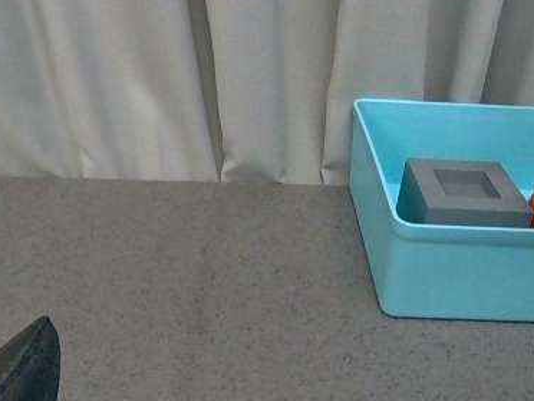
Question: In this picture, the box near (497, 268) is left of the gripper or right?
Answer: Right

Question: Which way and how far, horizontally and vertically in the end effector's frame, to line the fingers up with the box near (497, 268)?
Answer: Right by 19.3 centimetres; down by 18.4 centimetres

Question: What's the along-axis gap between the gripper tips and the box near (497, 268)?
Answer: Around 29.0 centimetres

